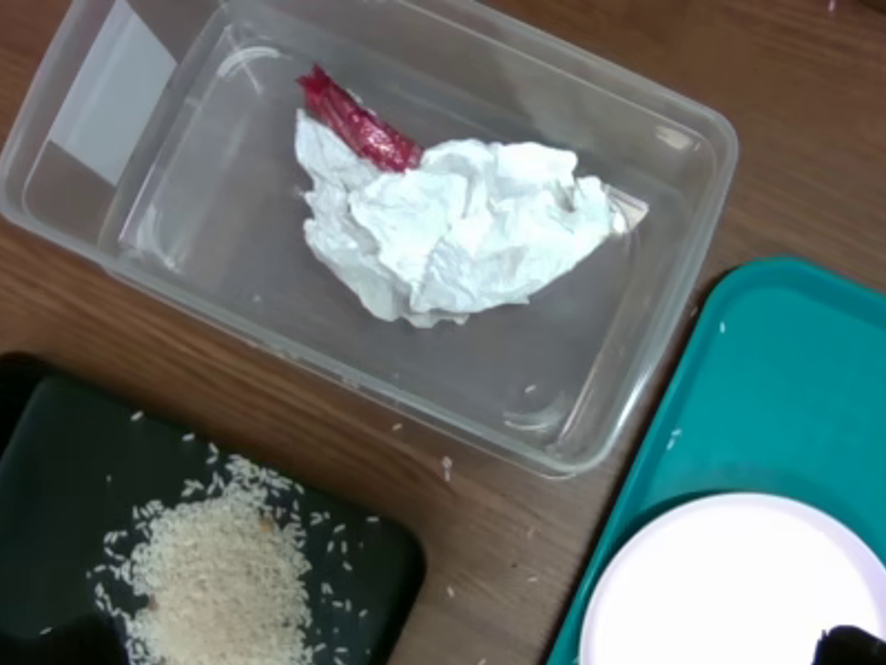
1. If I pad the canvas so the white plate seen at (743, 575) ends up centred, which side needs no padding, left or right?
Left.
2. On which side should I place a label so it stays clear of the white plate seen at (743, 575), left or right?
Left.
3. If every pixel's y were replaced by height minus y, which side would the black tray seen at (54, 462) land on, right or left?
Left.
